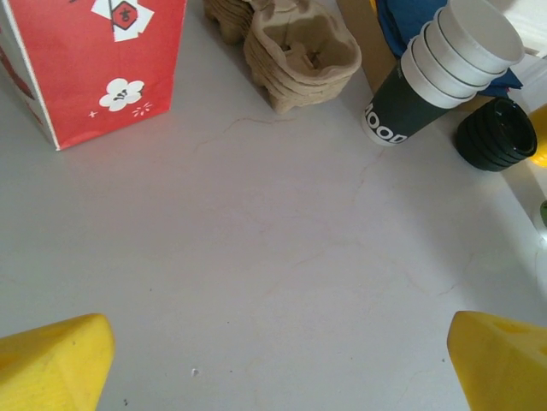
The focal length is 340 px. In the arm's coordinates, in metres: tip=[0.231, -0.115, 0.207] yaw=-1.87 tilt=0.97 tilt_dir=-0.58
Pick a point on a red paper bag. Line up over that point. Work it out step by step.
Red paper bag: pixel (94, 61)
Going straight down, the gripper lands at: (186, 359)
Offset right in the image ≈ -0.093 m
Offset up in the image ≈ 0.176 m
Image right, in the arm's axes = (cos(yaw), sin(yaw)) = (cos(-1.87), sin(-1.87)) = (-0.295, -0.956)
Image up, in the arm's axes = (-sin(yaw), cos(yaw)) = (0.956, -0.295)
Move = offset right * image right + offset up * image up = -0.093 * (-0.295, -0.956) + 0.176 * (0.956, -0.295) = (0.196, 0.037) m
Target = tip + move = (0.231, -0.115) + (0.196, 0.037) = (0.427, -0.078) m
Length of the move = sqrt(0.196^2 + 0.037^2) = 0.199 m
Lined up already (within 0.02 m)? 0.199 >= 0.02, so no
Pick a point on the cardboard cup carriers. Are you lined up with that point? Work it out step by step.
Cardboard cup carriers: pixel (299, 56)
Going straight down, the gripper lands at: (186, 359)
Offset right in the image ≈ 0.084 m
Offset up in the image ≈ 0.306 m
Image right, in the arm's axes = (cos(yaw), sin(yaw)) = (cos(-1.87), sin(-1.87)) = (-0.295, -0.956)
Image up, in the arm's axes = (-sin(yaw), cos(yaw)) = (0.956, -0.295)
Move = offset right * image right + offset up * image up = 0.084 * (-0.295, -0.956) + 0.306 * (0.956, -0.295) = (0.268, -0.171) m
Target = tip + move = (0.231, -0.115) + (0.268, -0.171) = (0.499, -0.286) m
Length of the move = sqrt(0.268^2 + (-0.171)^2) = 0.318 m
Lined up (within 0.02 m)? 0.318 >= 0.02, so no
